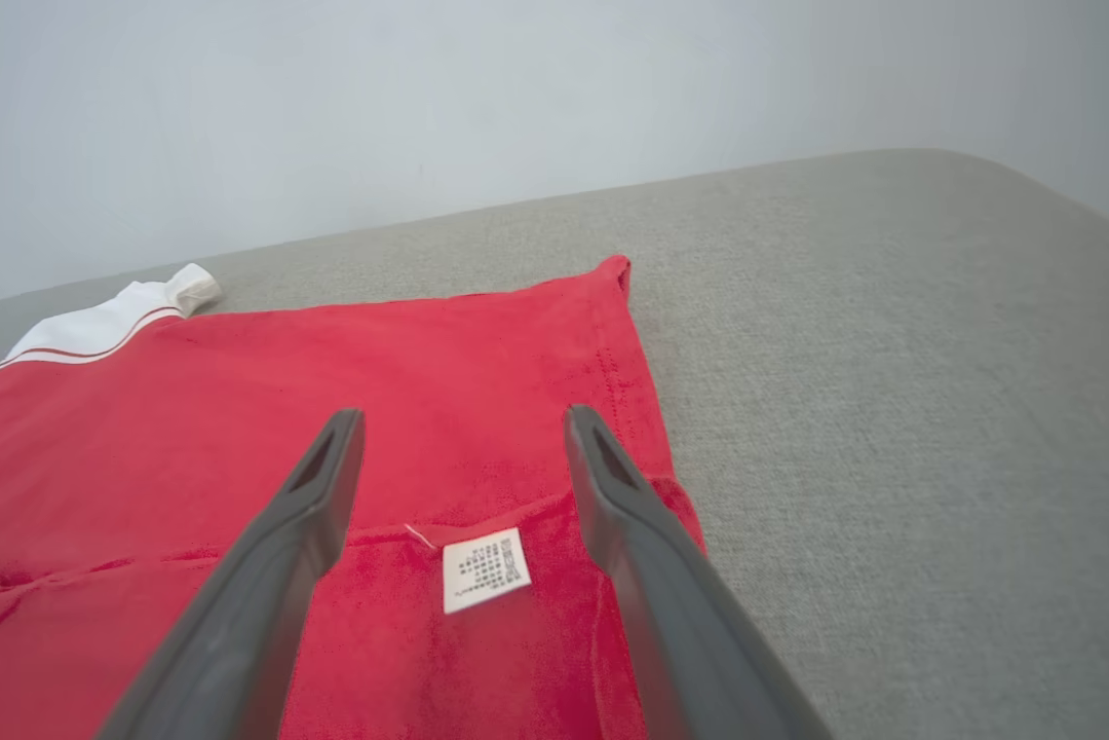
How wide should I open the fingers to get around the label? Report lengths in centimeters. Reply in plain English.
To grasp the label, the gripper must open about 2.9 cm.
Estimate how far from the lens the label is. Report lengths in centimeters. Reply in plain English.
The image puts the label at a depth of 16.8 cm.
